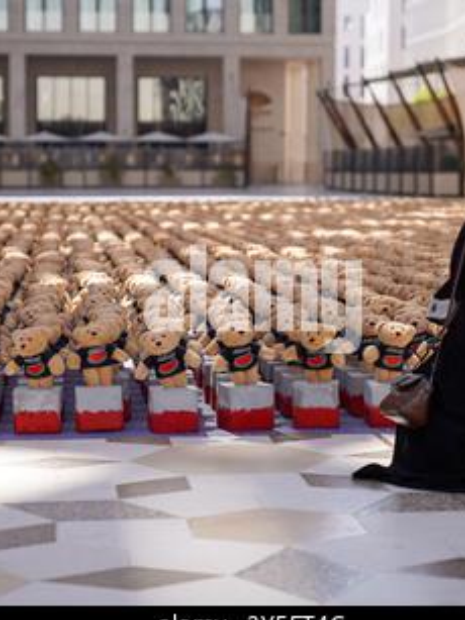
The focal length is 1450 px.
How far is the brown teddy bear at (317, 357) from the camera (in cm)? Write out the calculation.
Edges: (282, 355), (344, 355)
Physical size ≈ 30.8 cm
Size in the image = 344 − 282 = 62 px
Depth = focal length × physical size / size in the image = 1450 × 30.8 / 62 = 720.3 cm
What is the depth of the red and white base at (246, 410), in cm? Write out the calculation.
Edges: (216, 407), (275, 407)
Physical size ≈ 28.8 cm
Size in the image = 275 − 216 = 59 px
Depth = focal length × physical size / size in the image = 1450 × 28.8 / 59 = 707.8 cm
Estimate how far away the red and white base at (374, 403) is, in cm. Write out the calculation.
Edges: (376, 379), (378, 428)
Physical size ≈ 23.7 cm
Size in the image = √((378 − 376)² + (428 − 379)²) = 49 px
Depth = focal length × physical size / size in the image = 1450 × 23.7 / 49 = 701.3 cm
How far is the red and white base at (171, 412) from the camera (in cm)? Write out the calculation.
Edges: (147, 408), (200, 408)
Physical size ≈ 25.3 cm
Size in the image = 200 − 147 = 53 px
Depth = focal length × physical size / size in the image = 1450 × 25.3 / 53 = 692.2 cm
